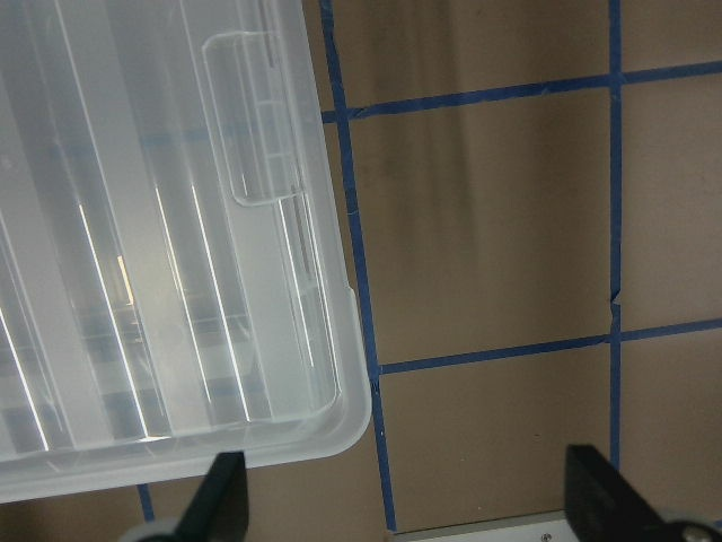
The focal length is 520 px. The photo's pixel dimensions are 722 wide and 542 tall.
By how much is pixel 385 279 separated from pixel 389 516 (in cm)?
26.1

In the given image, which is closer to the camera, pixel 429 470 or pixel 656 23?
pixel 656 23

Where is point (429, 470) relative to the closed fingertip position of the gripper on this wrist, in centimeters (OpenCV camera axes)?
(5.6, 14.7, 37.9)

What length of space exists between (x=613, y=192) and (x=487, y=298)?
0.480ft

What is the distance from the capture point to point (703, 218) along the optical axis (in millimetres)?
482

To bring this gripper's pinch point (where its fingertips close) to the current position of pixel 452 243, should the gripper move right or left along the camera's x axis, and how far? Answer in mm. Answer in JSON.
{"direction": "right", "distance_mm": 70}

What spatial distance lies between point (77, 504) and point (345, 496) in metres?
0.274

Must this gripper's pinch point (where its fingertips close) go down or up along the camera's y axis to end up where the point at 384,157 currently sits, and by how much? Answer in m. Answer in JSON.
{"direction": "up", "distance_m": 0.156}

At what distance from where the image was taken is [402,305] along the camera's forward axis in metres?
0.491

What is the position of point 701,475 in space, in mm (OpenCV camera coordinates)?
(361, 219, 557)

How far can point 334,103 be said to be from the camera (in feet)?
1.445

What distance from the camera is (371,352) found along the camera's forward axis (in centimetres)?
50.1

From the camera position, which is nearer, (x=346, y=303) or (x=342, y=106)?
(x=346, y=303)

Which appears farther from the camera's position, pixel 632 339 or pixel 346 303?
pixel 632 339

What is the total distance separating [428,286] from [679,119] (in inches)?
10.37

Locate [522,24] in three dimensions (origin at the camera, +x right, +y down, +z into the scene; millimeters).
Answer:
(131, -203, 432)

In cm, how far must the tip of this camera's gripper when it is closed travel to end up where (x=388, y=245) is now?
32.5

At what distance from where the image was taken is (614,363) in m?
0.516

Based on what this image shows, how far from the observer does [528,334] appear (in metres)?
0.504

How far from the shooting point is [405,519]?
0.555m

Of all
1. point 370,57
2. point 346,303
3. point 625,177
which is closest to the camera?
point 346,303

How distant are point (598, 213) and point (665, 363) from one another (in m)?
0.172

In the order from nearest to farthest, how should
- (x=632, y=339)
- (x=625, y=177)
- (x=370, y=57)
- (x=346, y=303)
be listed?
(x=346, y=303) → (x=370, y=57) → (x=625, y=177) → (x=632, y=339)

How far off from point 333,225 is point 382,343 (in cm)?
23.0

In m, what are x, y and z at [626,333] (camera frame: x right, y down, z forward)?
(0.255, 0.061, 0.509)

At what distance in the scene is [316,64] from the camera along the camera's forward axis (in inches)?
17.04

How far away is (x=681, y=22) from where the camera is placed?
1.432 feet
